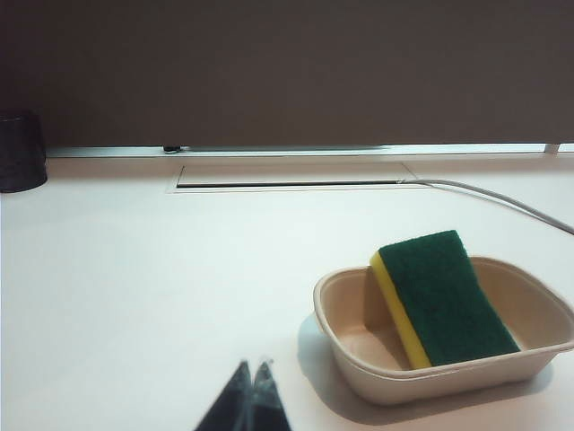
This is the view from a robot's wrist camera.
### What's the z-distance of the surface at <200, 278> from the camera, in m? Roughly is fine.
0.39 meters

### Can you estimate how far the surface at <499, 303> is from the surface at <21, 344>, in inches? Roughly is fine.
15 inches

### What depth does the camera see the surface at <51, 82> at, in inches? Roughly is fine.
24 inches

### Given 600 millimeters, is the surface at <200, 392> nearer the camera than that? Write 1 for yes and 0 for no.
1

